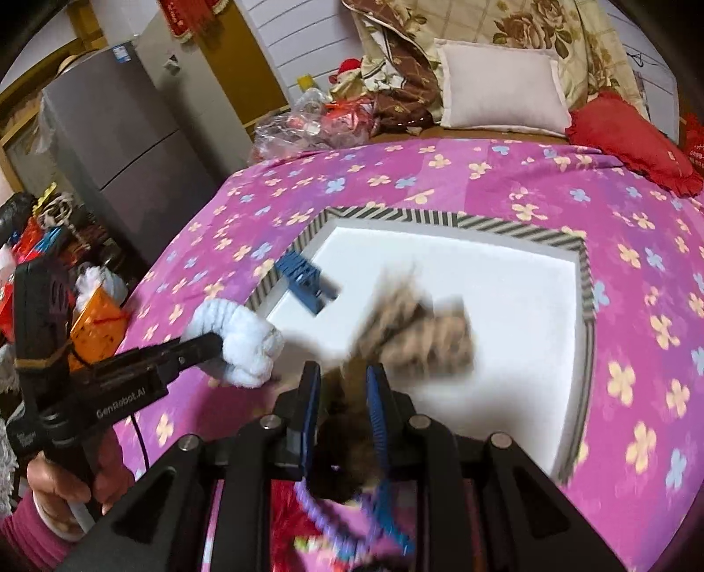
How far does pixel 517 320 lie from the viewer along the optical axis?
0.662 feet

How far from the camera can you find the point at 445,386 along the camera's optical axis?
19.5cm

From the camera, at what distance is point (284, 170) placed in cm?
68.2

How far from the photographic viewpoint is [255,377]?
0.184 metres

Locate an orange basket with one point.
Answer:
(95, 321)

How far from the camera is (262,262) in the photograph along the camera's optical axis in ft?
1.327

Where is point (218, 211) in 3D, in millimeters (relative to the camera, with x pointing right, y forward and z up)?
(-319, 629, 236)

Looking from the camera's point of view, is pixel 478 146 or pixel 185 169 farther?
pixel 185 169

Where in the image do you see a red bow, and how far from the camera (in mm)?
(282, 528), 144 mm

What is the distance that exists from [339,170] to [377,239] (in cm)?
29.9

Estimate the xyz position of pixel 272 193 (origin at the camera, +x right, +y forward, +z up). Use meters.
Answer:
(-0.159, 0.589, 0.254)

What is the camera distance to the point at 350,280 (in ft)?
1.009

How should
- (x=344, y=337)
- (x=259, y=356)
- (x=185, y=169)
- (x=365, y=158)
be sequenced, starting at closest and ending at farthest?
(x=259, y=356) < (x=344, y=337) < (x=365, y=158) < (x=185, y=169)

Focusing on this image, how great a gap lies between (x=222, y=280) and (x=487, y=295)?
382 mm

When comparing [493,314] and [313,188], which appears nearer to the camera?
[493,314]

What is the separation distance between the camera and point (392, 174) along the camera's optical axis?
1.479ft

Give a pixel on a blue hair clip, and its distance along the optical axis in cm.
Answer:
(304, 282), 26.4 cm

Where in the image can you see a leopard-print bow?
[418,335]

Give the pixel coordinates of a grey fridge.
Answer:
(119, 145)

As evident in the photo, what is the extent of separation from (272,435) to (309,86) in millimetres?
1218

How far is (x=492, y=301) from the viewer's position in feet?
0.732

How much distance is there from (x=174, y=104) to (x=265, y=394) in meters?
1.902
